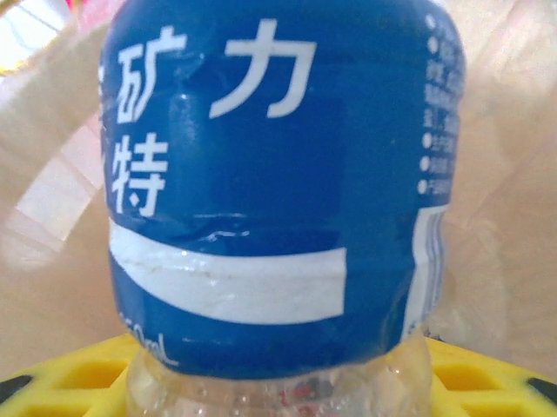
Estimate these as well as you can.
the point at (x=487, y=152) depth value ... 16.3cm
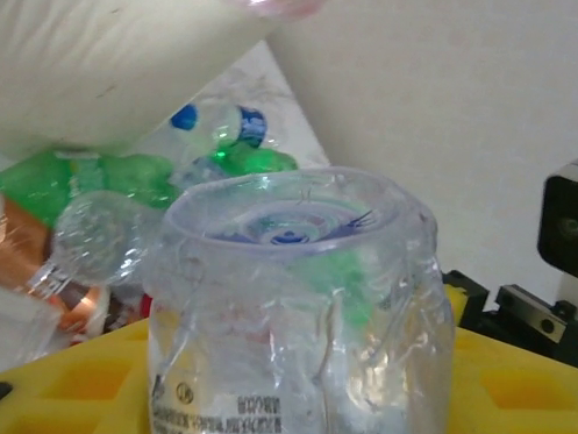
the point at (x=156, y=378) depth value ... 6.2cm
